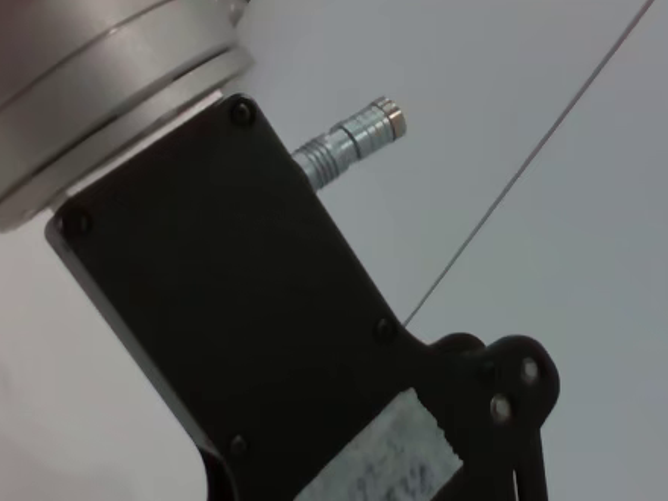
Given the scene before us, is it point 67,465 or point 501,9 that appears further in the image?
point 501,9

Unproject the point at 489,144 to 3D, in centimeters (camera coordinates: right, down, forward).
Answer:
(9.6, -6.5, 57.3)

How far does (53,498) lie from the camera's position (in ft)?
1.07

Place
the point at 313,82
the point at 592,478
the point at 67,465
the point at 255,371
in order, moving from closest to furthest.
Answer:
the point at 255,371 < the point at 67,465 < the point at 592,478 < the point at 313,82

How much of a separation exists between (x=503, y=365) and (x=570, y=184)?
37.7 centimetres

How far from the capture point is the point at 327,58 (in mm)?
732

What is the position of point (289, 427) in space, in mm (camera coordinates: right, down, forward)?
(-7, 29, 151)

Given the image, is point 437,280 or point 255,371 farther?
point 437,280

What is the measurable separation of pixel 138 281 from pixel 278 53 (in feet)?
2.20

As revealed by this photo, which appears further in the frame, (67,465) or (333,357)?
(67,465)

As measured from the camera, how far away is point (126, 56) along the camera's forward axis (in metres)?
0.14

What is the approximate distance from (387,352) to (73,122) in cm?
6.3

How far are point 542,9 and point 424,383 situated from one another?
445 mm

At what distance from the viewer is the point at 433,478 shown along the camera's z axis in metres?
0.16

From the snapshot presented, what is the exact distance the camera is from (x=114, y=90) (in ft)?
0.46

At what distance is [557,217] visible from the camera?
52.6 cm

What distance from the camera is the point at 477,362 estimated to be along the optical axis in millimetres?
163

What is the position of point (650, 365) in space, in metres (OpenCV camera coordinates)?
(0.160, 0.058, 0.465)

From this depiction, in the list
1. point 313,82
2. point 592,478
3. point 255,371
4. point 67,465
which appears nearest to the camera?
point 255,371

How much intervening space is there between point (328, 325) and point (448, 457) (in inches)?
1.27

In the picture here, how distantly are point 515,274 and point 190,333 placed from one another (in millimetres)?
418

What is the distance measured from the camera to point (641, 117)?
493 millimetres

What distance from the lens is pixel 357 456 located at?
0.507 ft
